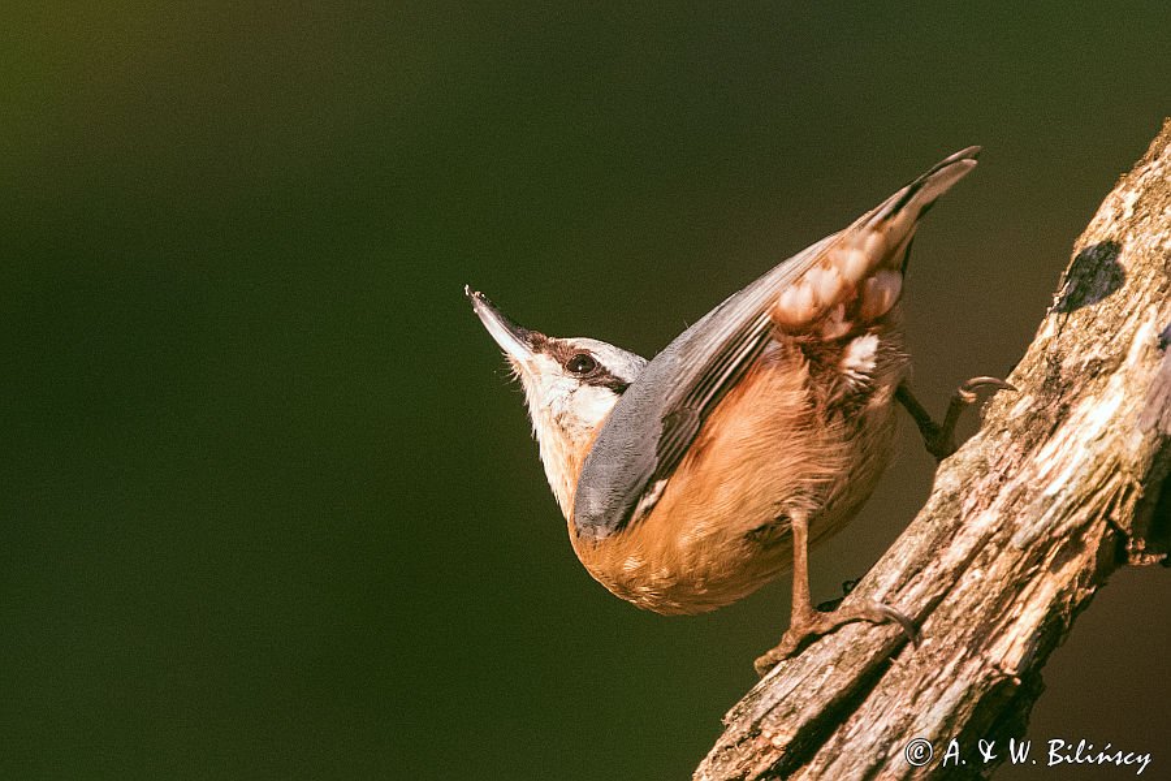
Depth reading at the nuthatch bird in cm? No need to be exact. Format: JSON
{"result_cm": 31}

